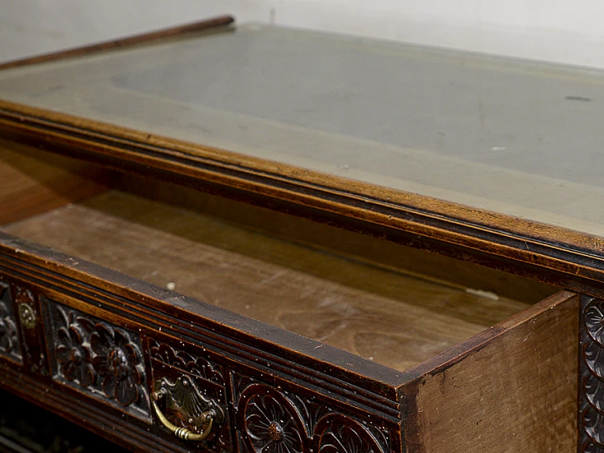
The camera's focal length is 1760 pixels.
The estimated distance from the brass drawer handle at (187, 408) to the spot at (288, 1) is 0.95 m.
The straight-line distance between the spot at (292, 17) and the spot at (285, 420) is 1.03 m.
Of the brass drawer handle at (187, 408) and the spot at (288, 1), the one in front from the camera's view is the brass drawer handle at (187, 408).
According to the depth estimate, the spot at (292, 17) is 2.46 m from the camera.
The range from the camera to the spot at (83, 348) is 1.77 m.
